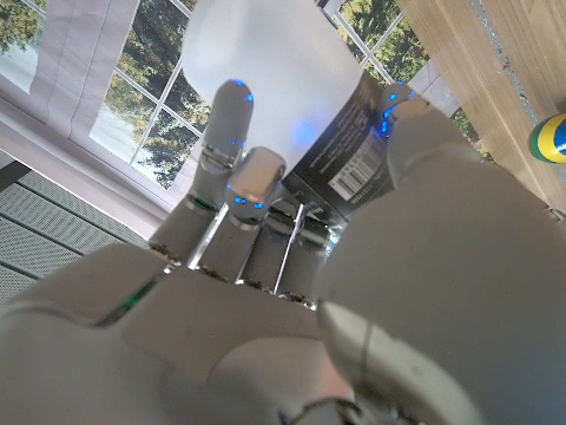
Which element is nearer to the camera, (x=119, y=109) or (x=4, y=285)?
(x=119, y=109)

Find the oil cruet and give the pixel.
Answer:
(272, 80)

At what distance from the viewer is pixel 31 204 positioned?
127.8 centimetres

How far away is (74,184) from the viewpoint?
75.4 cm

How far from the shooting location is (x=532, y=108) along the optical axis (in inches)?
16.65

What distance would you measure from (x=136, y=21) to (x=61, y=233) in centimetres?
118.8

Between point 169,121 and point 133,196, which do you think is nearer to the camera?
point 169,121

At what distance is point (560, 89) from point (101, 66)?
83.4cm

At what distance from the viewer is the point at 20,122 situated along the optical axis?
0.672 metres

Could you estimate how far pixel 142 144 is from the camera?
2.338ft

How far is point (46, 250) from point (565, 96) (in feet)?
5.764

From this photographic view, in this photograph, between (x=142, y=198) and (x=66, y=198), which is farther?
(x=66, y=198)

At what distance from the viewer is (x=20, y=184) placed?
50.50 inches

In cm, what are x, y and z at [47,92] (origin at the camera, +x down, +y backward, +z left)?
(-27.4, -64.6, 58.5)

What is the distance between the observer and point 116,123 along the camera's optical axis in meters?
0.685

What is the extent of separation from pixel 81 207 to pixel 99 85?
3.566ft

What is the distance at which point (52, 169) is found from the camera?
73.1cm

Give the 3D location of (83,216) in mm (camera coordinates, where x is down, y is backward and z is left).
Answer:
(23, -1424, 1109)
